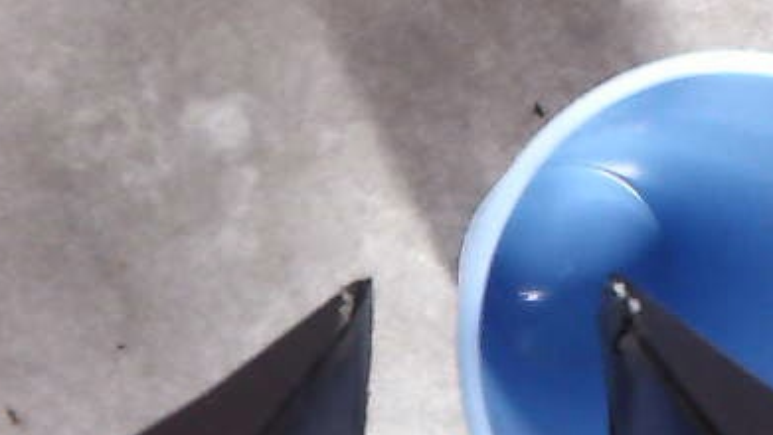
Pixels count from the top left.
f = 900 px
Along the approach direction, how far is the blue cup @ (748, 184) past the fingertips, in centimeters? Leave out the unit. 6.2
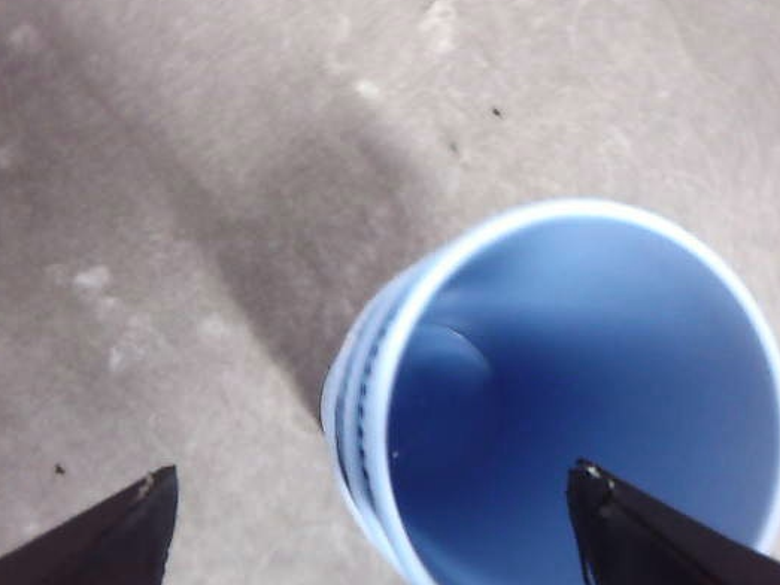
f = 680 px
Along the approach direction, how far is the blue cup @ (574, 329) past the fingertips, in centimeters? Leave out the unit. 6.8
